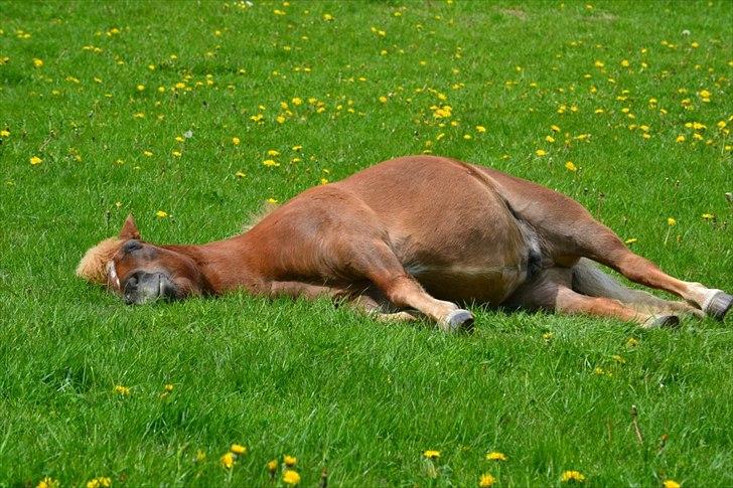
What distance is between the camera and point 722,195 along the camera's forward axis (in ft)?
66.0

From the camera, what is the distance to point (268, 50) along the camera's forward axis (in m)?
30.0

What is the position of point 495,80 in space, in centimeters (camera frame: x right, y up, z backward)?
(174, 219, -2837)

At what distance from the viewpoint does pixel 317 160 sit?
21781 mm

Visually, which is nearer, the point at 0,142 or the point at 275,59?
the point at 0,142

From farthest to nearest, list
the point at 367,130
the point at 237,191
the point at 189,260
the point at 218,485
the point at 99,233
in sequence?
the point at 367,130
the point at 237,191
the point at 99,233
the point at 189,260
the point at 218,485

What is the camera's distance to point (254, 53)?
2980cm

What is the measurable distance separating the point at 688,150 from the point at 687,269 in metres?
7.24

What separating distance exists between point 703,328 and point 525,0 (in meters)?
28.0

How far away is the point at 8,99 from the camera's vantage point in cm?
2456

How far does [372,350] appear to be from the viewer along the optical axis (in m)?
11.0

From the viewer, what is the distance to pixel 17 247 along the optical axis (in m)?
15.7

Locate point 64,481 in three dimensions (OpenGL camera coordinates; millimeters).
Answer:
(-1054, -830, -7375)

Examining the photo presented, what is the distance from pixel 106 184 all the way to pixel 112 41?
34.4 feet

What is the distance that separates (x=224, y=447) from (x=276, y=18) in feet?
85.6

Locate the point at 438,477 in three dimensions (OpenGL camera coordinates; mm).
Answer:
(274, -890, -8039)

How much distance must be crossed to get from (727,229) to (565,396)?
8.35 m

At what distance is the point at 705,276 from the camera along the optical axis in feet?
51.3

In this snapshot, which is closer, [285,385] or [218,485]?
[218,485]

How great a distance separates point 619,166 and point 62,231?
7199mm

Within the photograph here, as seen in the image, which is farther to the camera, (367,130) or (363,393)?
(367,130)

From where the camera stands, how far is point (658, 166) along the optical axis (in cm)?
2181

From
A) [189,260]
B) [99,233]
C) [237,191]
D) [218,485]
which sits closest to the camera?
[218,485]
